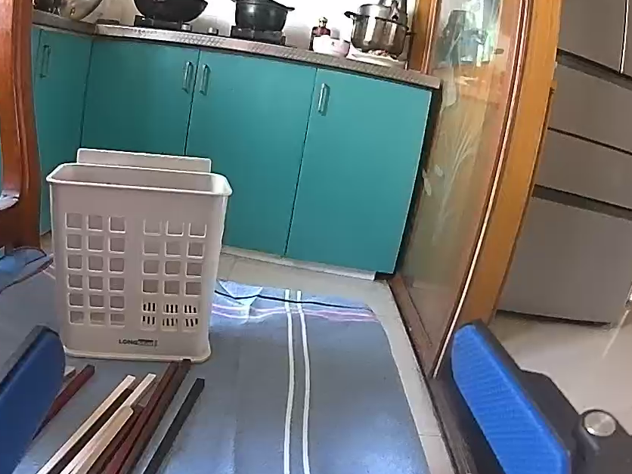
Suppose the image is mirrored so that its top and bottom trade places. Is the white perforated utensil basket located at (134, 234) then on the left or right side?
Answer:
Left.
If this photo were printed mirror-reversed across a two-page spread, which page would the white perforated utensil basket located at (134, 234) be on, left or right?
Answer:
Right.
